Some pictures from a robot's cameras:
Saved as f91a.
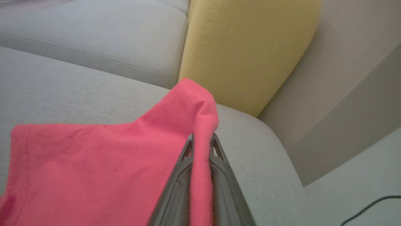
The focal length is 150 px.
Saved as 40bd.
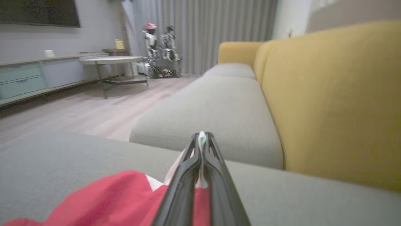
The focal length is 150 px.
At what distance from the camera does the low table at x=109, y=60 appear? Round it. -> ~182cm.
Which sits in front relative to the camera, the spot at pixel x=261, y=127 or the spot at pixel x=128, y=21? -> The spot at pixel x=261, y=127.
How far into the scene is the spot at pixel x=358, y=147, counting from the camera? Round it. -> ~34cm.
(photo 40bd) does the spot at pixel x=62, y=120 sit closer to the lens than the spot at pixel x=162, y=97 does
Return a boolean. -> True
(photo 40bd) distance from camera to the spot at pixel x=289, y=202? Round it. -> ~25cm.
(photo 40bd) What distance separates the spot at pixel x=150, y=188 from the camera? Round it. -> ~21cm.
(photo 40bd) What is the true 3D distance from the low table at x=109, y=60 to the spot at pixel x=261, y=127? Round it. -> ~197cm.
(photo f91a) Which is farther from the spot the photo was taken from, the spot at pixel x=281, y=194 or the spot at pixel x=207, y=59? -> The spot at pixel x=207, y=59.
